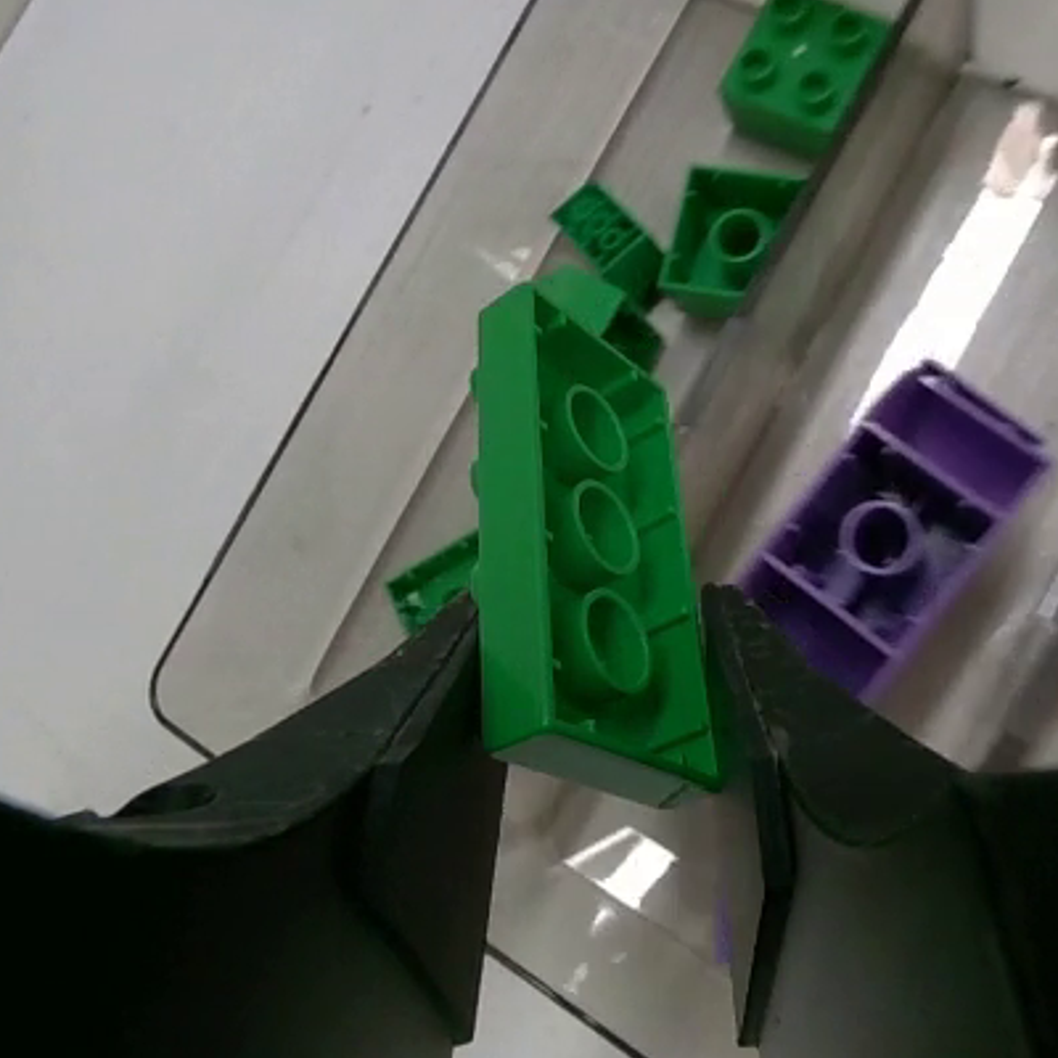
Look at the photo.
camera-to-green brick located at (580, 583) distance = 4.9 inches
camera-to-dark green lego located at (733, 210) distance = 10.0 inches
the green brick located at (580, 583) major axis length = 2.5 inches
